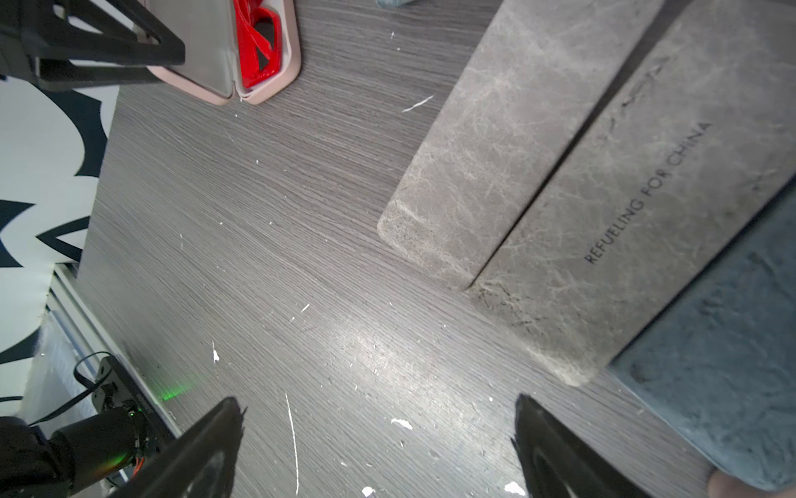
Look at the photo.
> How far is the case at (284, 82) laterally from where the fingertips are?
0.090 m left
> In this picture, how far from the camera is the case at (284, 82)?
0.241 m
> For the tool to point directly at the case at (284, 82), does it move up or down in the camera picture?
up
